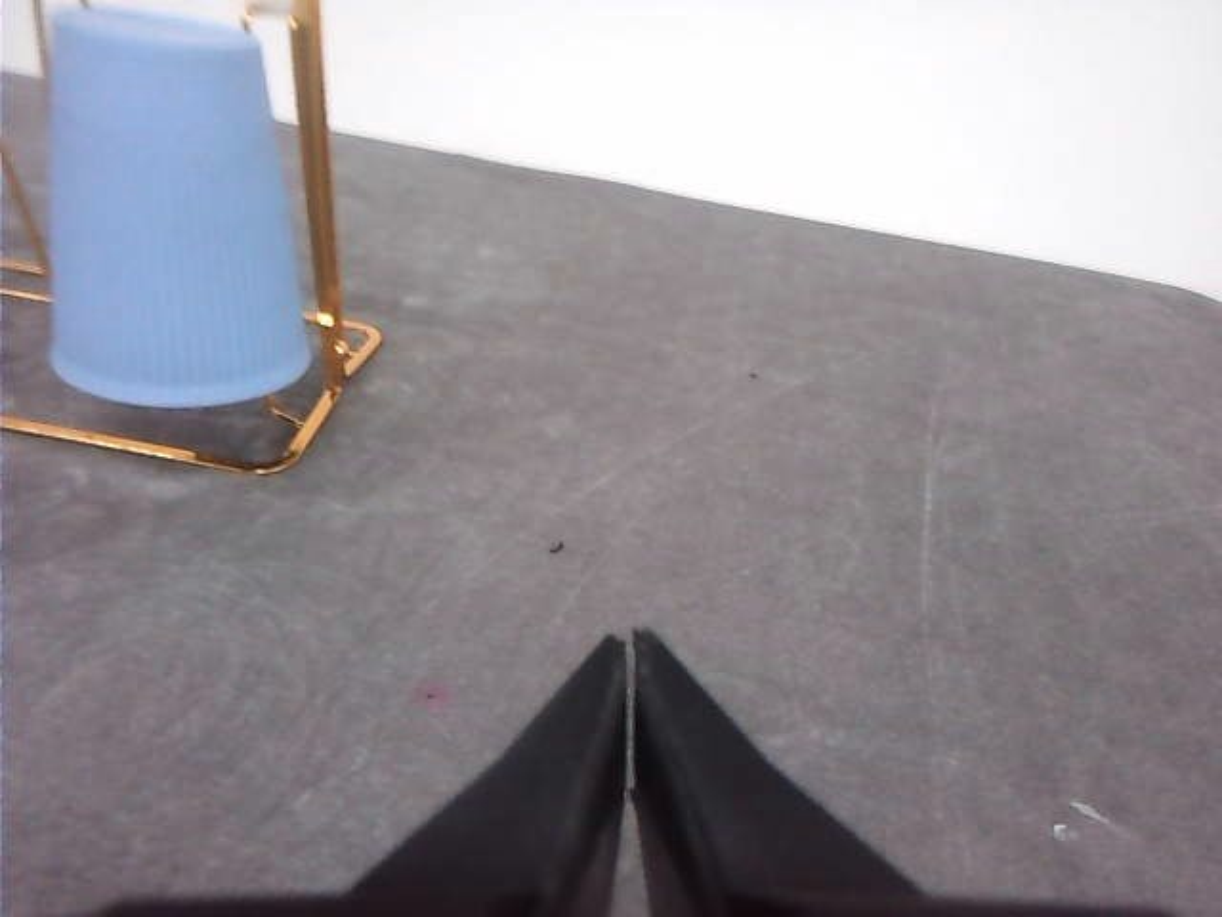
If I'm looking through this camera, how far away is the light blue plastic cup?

about 26.5 cm

